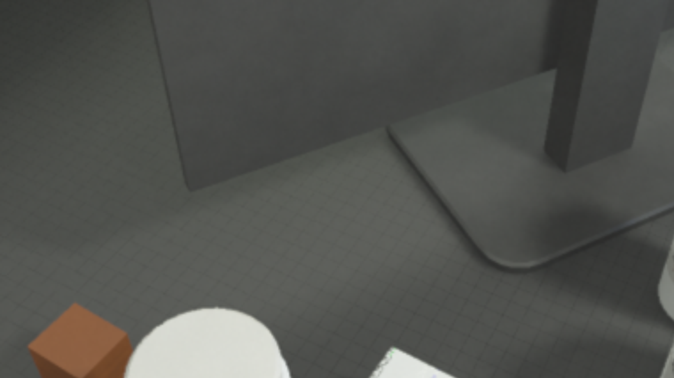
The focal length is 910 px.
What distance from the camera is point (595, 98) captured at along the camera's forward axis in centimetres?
54.8

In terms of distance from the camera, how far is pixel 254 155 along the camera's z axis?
49.4 cm

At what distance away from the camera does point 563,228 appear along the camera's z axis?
554 mm

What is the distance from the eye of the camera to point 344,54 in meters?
0.474

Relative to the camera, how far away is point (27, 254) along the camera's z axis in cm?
57.0
